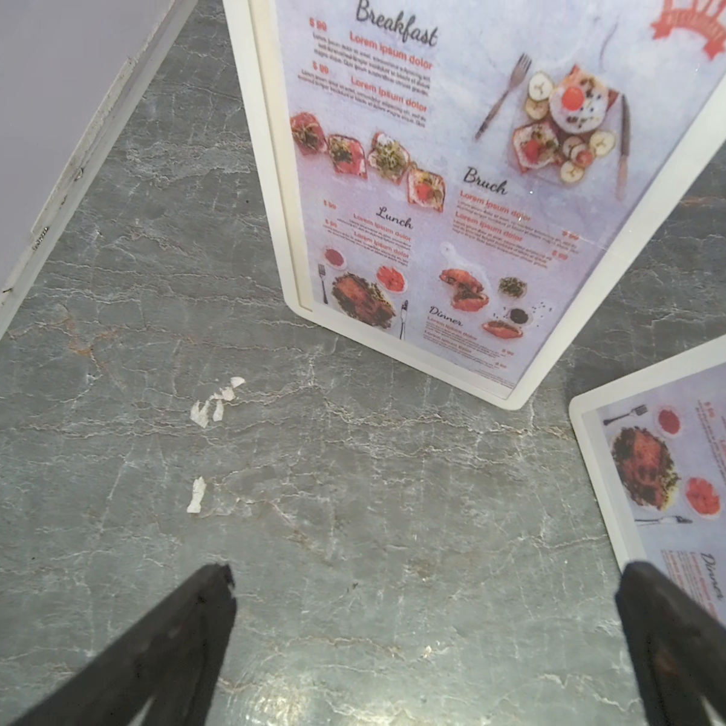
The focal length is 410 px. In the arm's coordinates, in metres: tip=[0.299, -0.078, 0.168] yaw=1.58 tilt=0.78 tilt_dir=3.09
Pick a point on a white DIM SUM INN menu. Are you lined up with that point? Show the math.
White DIM SUM INN menu: at (481, 147)
Spot straight below the gripper: (402, 534)
Offset right in the picture ≈ 0.025 m
Offset up in the picture ≈ 0.130 m
Picture right, in the arm's axes = (cos(yaw), sin(yaw)) = (cos(1.58), sin(1.58)) = (-0.009, 1.000)
Picture up, in the arm's axes = (-sin(yaw), cos(yaw)) = (-1.000, -0.009)
Move = offset right * picture right + offset up * picture up = 0.025 * (-0.009, 1.000) + 0.130 * (-1.000, -0.009) = (-0.130, 0.024) m
New position = tip + move = (0.299, -0.078) + (-0.130, 0.024) = (0.169, -0.054) m
Length of the move = sqrt((-0.130)^2 + 0.024^2) = 0.132 m
Lined up (within 0.02 m)? 0.132 >= 0.02, so no
